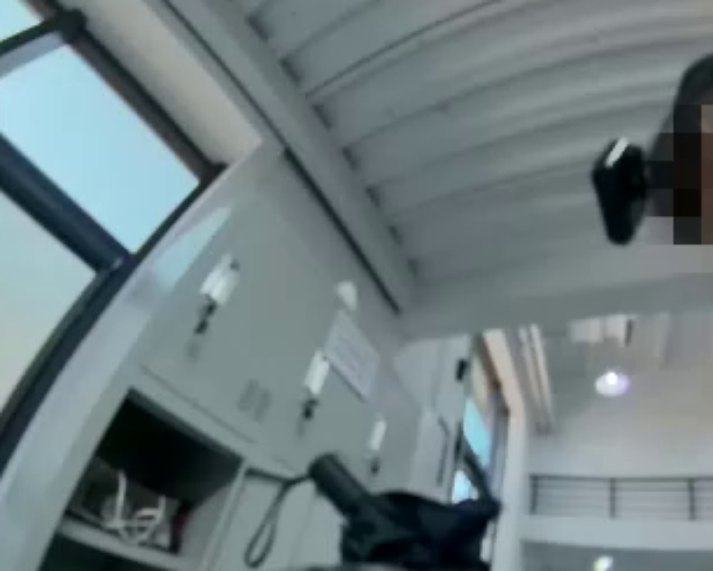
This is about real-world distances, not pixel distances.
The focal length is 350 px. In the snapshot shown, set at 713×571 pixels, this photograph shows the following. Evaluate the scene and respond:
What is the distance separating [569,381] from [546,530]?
256.7 centimetres

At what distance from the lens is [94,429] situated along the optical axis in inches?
13.83

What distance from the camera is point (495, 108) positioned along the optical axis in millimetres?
1469

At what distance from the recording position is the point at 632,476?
162.78 inches

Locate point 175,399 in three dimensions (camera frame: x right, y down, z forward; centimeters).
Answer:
(-27.0, 15.9, 46.2)

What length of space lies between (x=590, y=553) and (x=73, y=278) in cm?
693.9

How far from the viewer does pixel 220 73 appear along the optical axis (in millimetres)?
1359

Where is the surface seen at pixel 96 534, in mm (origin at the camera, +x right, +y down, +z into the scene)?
(-373, 330, 333)

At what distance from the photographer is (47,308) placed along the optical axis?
2.995 feet

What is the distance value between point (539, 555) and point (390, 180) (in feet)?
20.760

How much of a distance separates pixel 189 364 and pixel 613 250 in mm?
1996

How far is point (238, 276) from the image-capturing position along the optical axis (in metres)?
0.634

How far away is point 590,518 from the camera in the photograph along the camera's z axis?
426.0 centimetres

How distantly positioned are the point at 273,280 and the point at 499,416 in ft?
19.119

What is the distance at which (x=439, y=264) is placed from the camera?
2.122 metres

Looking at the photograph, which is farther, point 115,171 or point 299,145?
point 299,145

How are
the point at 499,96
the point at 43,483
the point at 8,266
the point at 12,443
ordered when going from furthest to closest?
1. the point at 499,96
2. the point at 8,266
3. the point at 12,443
4. the point at 43,483

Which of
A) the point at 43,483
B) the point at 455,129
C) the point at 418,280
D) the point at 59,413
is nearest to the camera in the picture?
the point at 43,483

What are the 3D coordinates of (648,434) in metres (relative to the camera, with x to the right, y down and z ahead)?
(4.664, 1.986, 4.349)

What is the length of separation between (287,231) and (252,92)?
0.996m

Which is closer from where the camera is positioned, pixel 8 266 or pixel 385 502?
pixel 385 502

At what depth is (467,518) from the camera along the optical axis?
0.712 feet

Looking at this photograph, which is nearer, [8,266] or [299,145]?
[8,266]
